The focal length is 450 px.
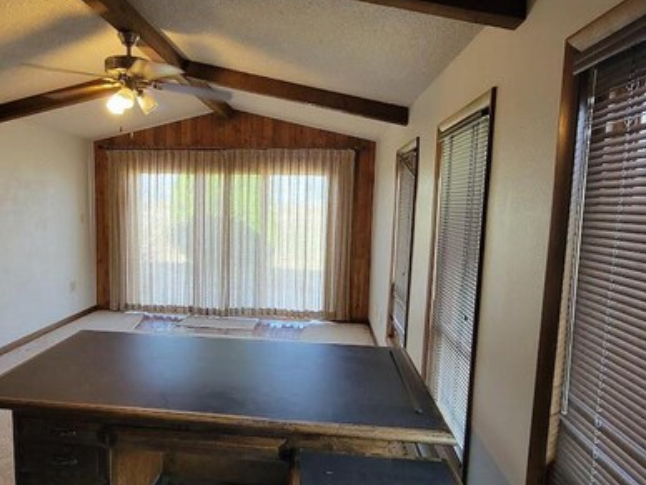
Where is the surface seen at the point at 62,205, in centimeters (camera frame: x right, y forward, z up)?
(-305, 494, 43)

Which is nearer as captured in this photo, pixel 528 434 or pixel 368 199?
pixel 528 434

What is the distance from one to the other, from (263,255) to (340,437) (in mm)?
4176

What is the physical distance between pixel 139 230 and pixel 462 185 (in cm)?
448

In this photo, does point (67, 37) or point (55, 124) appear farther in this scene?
point (55, 124)

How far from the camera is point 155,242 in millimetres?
5575

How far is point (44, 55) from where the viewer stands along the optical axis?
2.85 m

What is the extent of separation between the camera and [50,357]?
1870 mm

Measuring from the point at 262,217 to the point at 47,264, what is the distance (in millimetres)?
2485

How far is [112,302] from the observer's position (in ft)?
18.8

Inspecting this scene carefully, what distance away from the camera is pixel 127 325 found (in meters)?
5.13

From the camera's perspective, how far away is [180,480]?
7.61 ft

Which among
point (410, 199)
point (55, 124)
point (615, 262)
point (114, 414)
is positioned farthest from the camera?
point (55, 124)

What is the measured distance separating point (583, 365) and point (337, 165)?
434 cm

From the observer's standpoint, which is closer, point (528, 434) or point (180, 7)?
point (528, 434)

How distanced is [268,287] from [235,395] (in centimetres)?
399

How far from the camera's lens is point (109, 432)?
5.14ft

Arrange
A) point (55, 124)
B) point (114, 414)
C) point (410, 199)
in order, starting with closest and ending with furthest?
point (114, 414) < point (410, 199) < point (55, 124)

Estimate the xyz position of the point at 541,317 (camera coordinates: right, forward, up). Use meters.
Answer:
(0.61, 1.39, -0.22)

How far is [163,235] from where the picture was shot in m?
5.56

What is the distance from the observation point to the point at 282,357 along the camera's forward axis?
206 cm

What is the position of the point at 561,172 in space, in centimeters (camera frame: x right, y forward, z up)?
(63, 133, 19)

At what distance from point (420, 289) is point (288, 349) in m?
1.08
